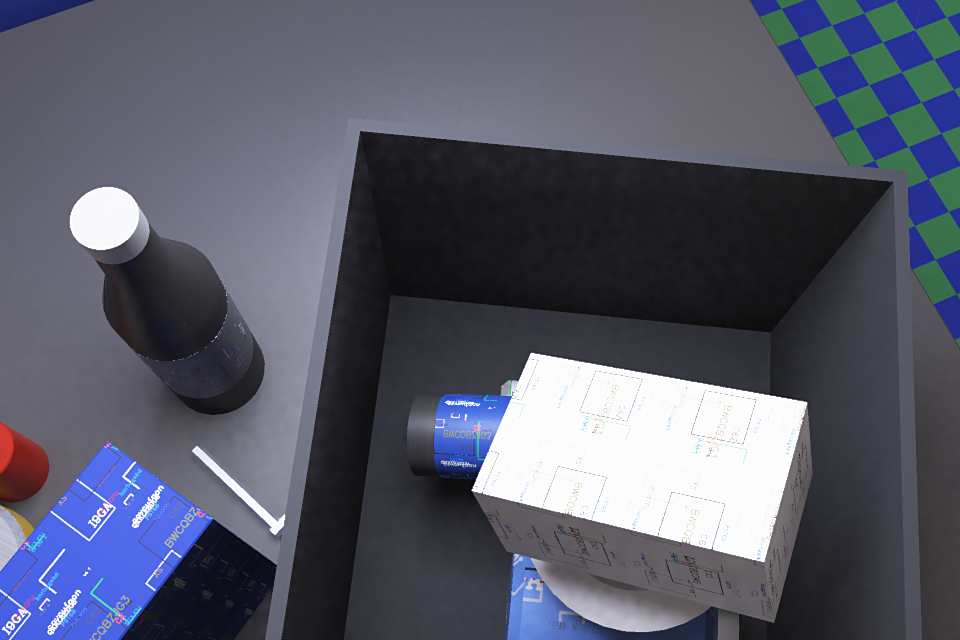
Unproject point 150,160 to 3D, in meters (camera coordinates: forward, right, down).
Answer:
(0.748, -0.225, -0.109)

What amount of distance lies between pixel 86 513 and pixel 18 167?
36.1 centimetres

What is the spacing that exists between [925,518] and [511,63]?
16.05 inches

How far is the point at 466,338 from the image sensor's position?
0.705 m

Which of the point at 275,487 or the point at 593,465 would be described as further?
the point at 275,487

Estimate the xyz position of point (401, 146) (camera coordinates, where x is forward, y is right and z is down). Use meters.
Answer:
(0.519, -0.037, -0.082)

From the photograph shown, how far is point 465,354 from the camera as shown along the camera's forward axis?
2.300 feet

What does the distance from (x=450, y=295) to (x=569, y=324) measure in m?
0.079

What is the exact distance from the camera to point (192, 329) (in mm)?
559

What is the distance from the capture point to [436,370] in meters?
0.697

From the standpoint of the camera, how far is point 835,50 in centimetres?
162.0

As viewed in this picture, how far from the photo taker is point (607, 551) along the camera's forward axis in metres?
0.470

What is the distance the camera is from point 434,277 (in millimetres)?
676

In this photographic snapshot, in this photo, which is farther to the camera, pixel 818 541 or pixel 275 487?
pixel 275 487

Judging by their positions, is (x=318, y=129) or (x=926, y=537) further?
(x=318, y=129)

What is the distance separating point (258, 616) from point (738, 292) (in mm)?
343

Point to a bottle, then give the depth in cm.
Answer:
(169, 305), 53.9 cm

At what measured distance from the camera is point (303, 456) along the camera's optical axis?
45.8 centimetres
